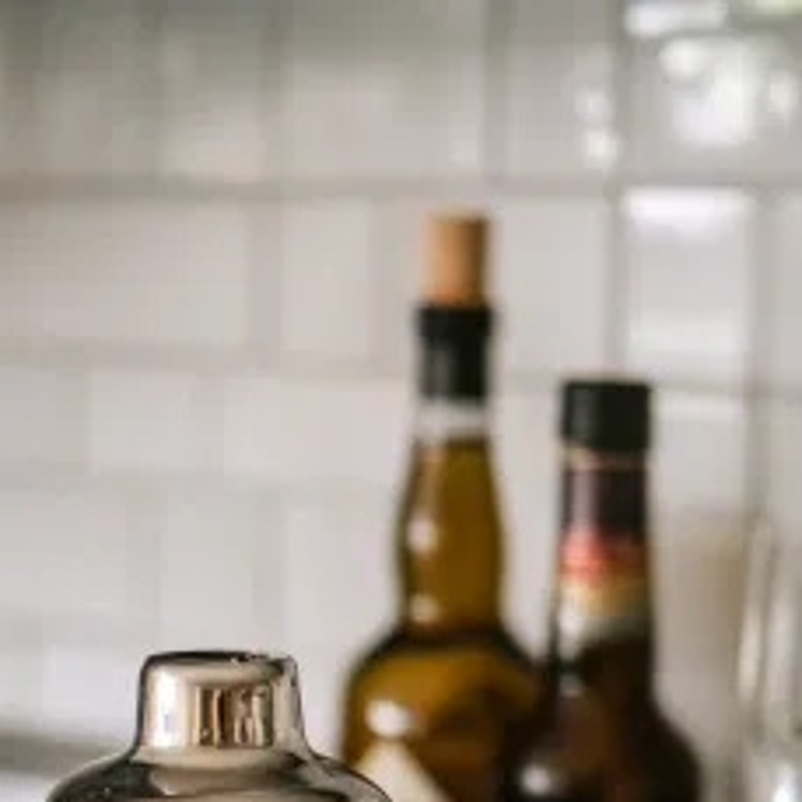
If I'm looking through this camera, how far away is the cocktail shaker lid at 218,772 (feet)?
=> ~3.6 ft.
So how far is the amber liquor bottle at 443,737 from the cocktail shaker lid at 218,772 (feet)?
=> ~0.9 ft.
